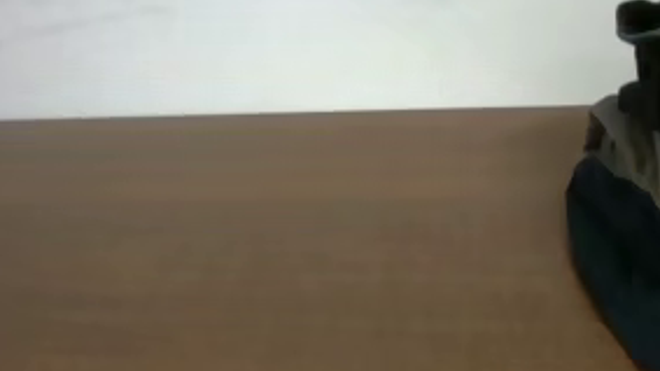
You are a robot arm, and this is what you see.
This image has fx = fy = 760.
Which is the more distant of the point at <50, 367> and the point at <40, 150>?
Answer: point at <40, 150>
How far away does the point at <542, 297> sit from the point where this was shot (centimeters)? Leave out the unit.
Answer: 39.2
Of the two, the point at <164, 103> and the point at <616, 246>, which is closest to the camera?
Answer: point at <616, 246>
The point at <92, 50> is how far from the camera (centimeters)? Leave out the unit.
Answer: 69.1
